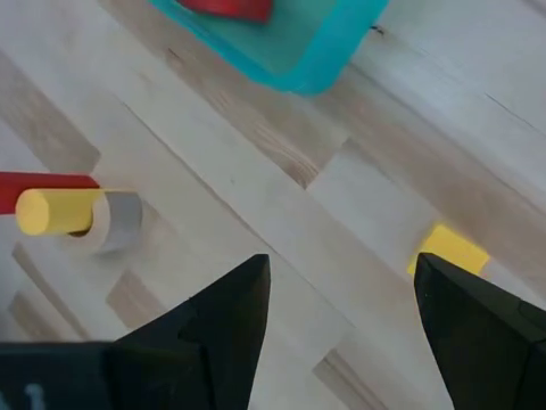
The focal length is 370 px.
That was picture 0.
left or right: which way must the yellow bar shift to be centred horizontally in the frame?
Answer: right
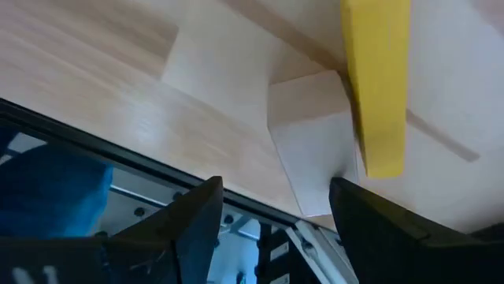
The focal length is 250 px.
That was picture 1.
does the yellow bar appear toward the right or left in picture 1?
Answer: right
